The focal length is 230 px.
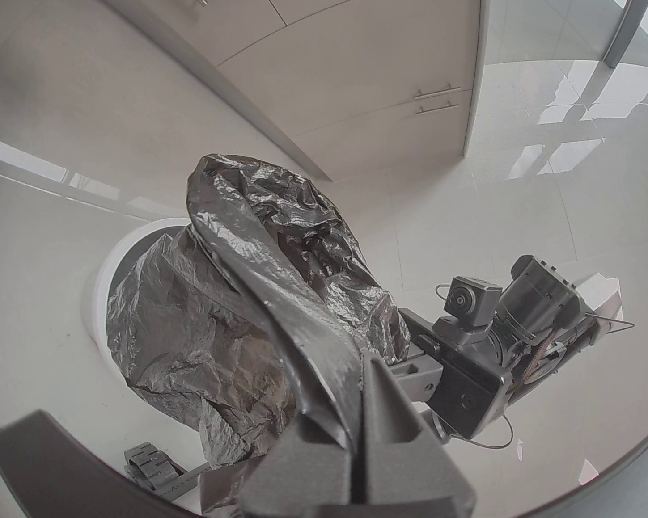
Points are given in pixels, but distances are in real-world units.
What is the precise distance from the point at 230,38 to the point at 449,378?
27.95 inches

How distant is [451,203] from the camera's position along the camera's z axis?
2.956 feet

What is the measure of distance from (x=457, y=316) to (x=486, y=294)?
0.090 ft

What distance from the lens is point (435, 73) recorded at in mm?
481

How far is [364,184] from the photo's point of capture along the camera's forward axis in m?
1.091

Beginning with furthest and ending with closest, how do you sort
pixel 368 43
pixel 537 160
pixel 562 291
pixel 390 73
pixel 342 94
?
pixel 537 160 > pixel 342 94 > pixel 390 73 > pixel 368 43 > pixel 562 291

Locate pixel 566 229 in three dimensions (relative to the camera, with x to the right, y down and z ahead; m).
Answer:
(1.022, -0.096, 0.657)

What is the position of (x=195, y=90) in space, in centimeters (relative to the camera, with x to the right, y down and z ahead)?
(-39.4, -47.7, 53.1)

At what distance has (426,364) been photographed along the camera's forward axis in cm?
13.1

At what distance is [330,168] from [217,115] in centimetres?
55.9

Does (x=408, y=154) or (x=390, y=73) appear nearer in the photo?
(x=390, y=73)

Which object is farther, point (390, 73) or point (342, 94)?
point (342, 94)

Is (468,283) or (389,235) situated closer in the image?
(468,283)

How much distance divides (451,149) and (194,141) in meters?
0.989

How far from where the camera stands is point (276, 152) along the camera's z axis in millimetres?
914

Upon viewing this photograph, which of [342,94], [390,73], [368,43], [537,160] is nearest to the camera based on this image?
[368,43]

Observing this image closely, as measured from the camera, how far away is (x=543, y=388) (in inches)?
25.41

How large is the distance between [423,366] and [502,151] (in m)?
1.156

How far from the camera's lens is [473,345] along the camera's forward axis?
0.140 meters

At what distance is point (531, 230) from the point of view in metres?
0.736

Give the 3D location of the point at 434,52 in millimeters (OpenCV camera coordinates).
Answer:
(272, -531, 410)

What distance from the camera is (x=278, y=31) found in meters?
0.379

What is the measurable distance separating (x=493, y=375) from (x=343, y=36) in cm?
65.8
